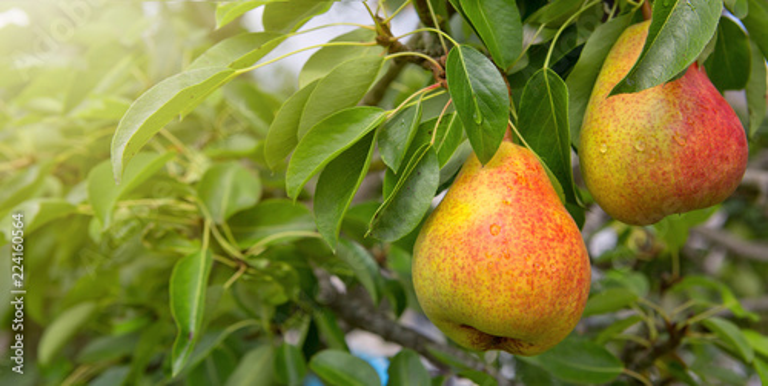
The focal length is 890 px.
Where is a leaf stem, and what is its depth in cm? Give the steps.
Pixel: (303, 51)
Edge pixels: (235, 73), (375, 42)
Size in the image = √((375 - 235)² + (73 - 42)²) = 143 px
Real size ≈ 6.8 cm
Distance = focal length × real size / size in the image = 890 × 6.8 / 143 = 42.3 cm
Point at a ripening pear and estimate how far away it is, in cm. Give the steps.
Pixel: (503, 259)
Edge pixels: (501, 143), (512, 352)
Size in the image = √((512 - 501)² + (352 - 143)²) = 209 px
Real size ≈ 8.5 cm
Distance = focal length × real size / size in the image = 890 × 8.5 / 209 = 36.2 cm
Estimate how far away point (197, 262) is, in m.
0.482
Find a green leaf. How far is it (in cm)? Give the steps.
Pixel: (549, 126)
Edge pixels: (536, 73), (567, 202)
Size in the image = √((567 - 536)² + (202 - 73)²) = 133 px
Real size ≈ 5.9 cm
Distance = focal length × real size / size in the image = 890 × 5.9 / 133 = 39.5 cm
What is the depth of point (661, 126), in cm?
37.0
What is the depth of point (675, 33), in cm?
35.3
